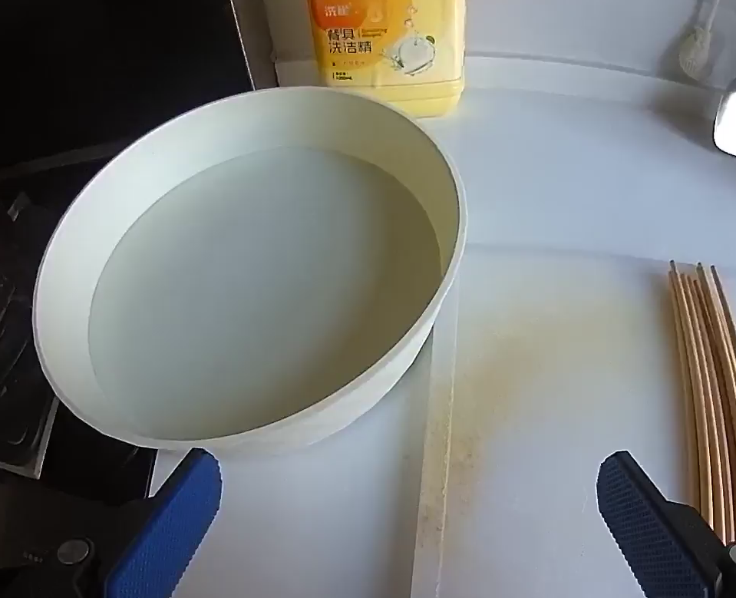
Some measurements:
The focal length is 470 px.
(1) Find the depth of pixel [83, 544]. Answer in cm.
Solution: 6.6 centimeters
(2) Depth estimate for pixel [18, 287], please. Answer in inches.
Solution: 11.4 inches
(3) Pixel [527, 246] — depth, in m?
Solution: 0.325 meters
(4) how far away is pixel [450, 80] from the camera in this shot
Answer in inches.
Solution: 15.8 inches
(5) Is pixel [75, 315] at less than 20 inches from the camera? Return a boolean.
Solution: true
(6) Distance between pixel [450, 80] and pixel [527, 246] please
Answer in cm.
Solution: 18.8 centimeters
